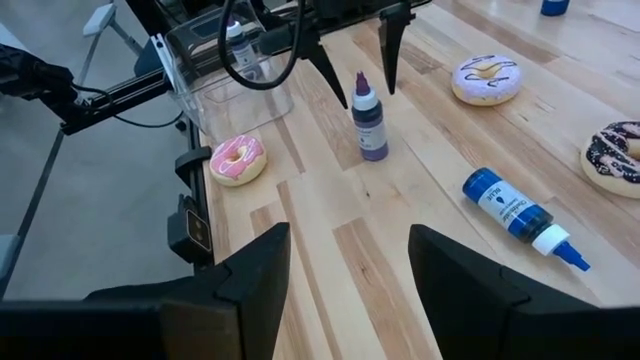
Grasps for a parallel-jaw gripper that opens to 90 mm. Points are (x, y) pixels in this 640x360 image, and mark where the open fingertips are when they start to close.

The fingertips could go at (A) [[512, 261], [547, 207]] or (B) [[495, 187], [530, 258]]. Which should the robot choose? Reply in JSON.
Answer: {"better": "A", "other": "finger_hits_object"}

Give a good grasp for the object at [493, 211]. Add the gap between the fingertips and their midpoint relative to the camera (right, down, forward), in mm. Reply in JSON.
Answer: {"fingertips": [[490, 251], [530, 191]], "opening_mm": 81, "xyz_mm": [186, 37, 312]}

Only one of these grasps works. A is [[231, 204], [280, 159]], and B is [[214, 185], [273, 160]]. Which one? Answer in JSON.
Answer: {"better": "B", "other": "slips"}

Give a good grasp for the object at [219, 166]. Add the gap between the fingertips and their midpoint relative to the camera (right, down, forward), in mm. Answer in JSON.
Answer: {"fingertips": [[214, 182], [267, 148]], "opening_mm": 90, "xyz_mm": [-112, -24, 466]}

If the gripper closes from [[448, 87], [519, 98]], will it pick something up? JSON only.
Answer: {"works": true}

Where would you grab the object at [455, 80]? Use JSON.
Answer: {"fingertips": [[448, 87], [522, 88]]}

